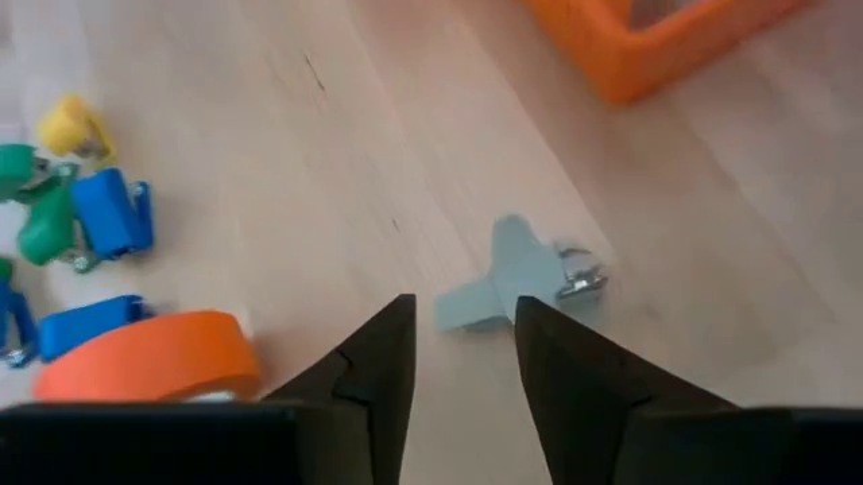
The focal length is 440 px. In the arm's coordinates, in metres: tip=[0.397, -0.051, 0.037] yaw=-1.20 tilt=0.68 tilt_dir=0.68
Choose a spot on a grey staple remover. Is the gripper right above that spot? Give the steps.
Grey staple remover: at (519, 275)
Where the gripper would land: (493, 333)
Offset right in the picture: about 0.010 m
Offset up in the picture: about 0.018 m
Picture right, in the arm's axes = (cos(yaw), sin(yaw)) = (cos(-1.20), sin(-1.20)) = (0.362, -0.932)
Picture up, in the arm's axes = (-sin(yaw), cos(yaw)) = (0.932, 0.362)
Move = offset right * picture right + offset up * picture up = 0.010 * (0.362, -0.932) + 0.018 * (0.932, 0.362) = (0.020, -0.003) m
New position = tip + move = (0.397, -0.051) + (0.020, -0.003) = (0.417, -0.054) m
Length of the move = sqrt(0.020^2 + (-0.003)^2) = 0.02022 m
Lined up (within 0.02 m)? 0.02022 >= 0.02, so no
